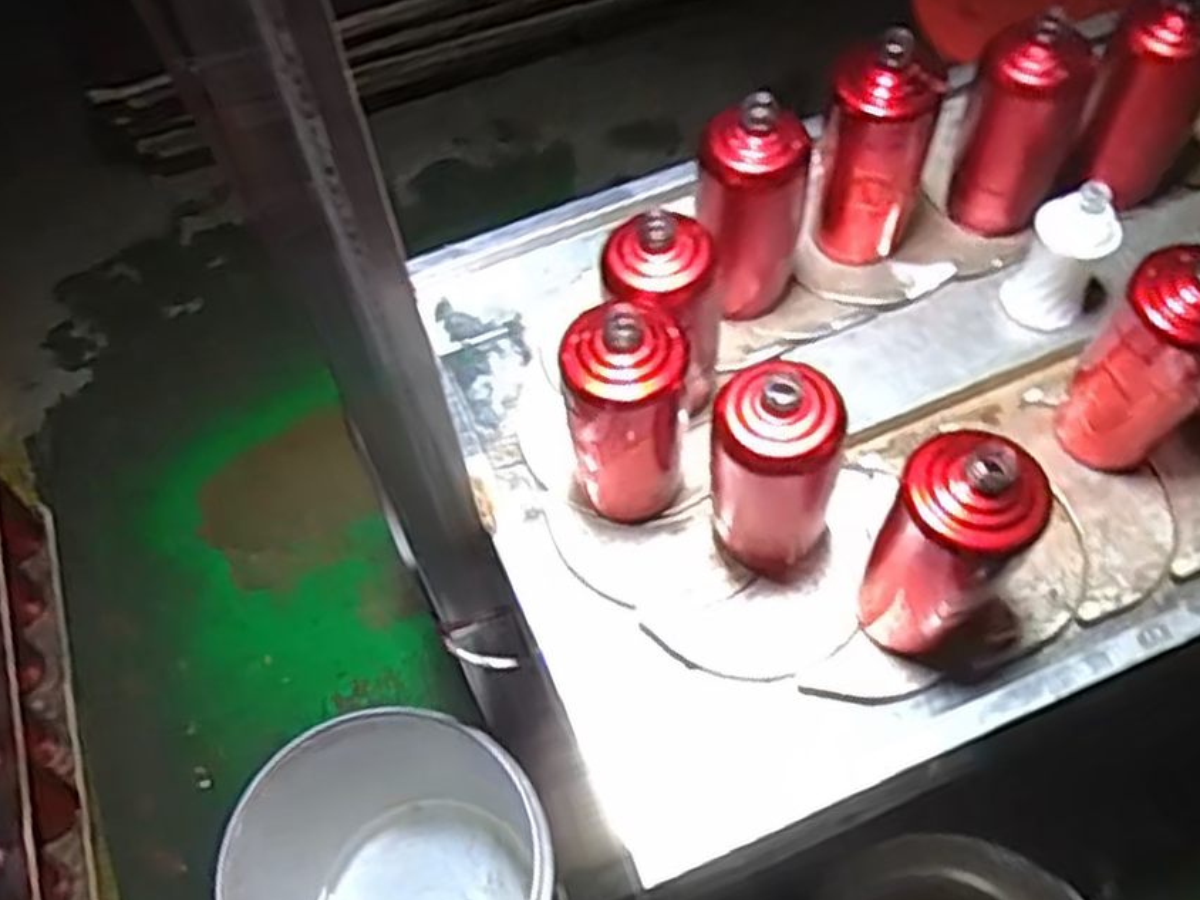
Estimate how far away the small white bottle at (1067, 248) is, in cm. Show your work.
Edges: (1104, 184), (1020, 326)
Real size ≈ 12.4 cm
Apparent size = √((1104 − 1020)² + (326 − 184)²) = 165 px
Focal length ≈ 1100 px
Depth = focal length × real size ÷ apparent size = 1100 × 12.4 ÷ 165 = 82.7 cm
